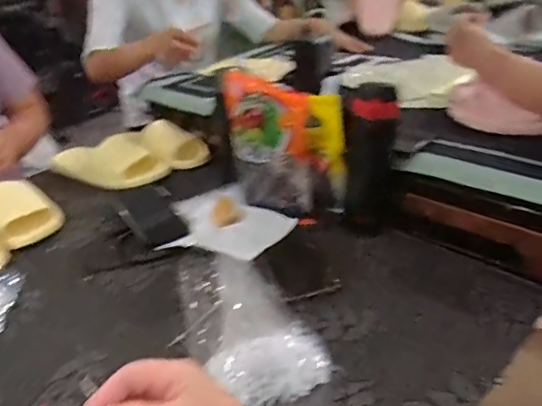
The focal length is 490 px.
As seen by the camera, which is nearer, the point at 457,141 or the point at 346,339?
the point at 346,339

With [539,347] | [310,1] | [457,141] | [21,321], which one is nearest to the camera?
[539,347]

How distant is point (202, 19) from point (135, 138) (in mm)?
661

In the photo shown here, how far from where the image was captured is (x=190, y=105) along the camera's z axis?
3.275 feet

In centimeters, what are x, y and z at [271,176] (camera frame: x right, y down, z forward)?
(0.1, -4.1, 75.6)

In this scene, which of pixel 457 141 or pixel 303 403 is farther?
pixel 457 141

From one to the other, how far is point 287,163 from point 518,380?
0.400 meters

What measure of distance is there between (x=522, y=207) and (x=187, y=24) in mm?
1207

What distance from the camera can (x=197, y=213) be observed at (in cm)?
77.9

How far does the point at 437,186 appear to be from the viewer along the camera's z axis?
2.182 ft

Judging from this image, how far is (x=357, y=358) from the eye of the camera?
511 mm

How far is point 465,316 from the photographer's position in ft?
1.843

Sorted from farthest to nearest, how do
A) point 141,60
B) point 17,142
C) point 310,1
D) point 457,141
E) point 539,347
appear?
point 310,1, point 141,60, point 17,142, point 457,141, point 539,347

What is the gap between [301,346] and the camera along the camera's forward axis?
49.4cm

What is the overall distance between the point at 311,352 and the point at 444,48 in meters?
0.989

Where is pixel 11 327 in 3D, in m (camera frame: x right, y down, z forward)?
(-0.324, 0.156, 0.605)

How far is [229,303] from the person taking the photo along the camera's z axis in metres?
0.603

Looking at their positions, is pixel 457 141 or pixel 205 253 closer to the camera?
pixel 205 253

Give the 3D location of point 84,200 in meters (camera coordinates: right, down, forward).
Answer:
(-0.333, -0.004, 0.867)

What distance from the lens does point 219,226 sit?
720 mm

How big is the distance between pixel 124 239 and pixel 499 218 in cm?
51.6

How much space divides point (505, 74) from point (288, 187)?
14.23 inches

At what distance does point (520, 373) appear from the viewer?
0.490 metres
